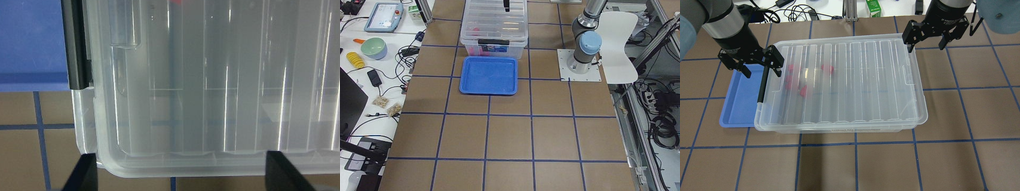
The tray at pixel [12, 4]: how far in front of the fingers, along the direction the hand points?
Around 29.6 cm
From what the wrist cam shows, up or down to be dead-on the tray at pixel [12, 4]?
Up
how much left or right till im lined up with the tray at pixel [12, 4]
Left: 24.8 cm
